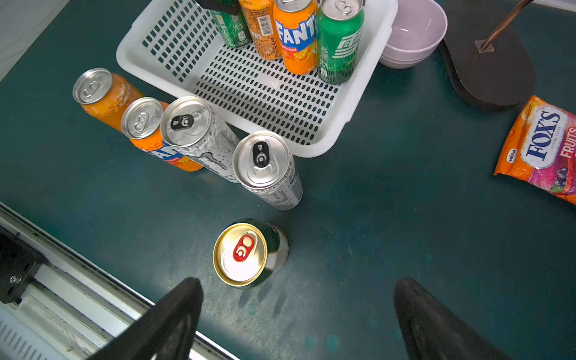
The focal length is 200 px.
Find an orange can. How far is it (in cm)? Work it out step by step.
Position in the image: (103, 91)
Edge pixels: (92, 115), (118, 75)
Size in pixels = sqrt((118 - 92)^2 + (115 - 75)^2) = 48 px
Actual size ≈ 6.1 cm
Depth = focal length * actual size / size in pixels = 200 * 6.1 / 48 = 25.4 cm
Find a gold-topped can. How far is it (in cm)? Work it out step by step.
Position in the image: (250, 248)
Edge pixels: (228, 226), (269, 276)
Size in pixels = sqrt((269 - 228)^2 + (276 - 226)^2) = 65 px
Actual size ≈ 6.2 cm
Depth = focal length * actual size / size in pixels = 200 * 6.2 / 65 = 19.1 cm
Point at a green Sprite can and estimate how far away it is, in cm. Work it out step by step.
Position in the image: (340, 14)
Edge pixels: (317, 41), (358, 42)
Size in pixels = sqrt((358 - 317)^2 + (42 - 41)^2) = 41 px
Actual size ≈ 5.9 cm
Depth = focal length * actual size / size in pixels = 200 * 5.9 / 41 = 28.8 cm
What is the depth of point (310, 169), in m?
0.337
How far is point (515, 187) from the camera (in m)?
0.304
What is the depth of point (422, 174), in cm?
32.1
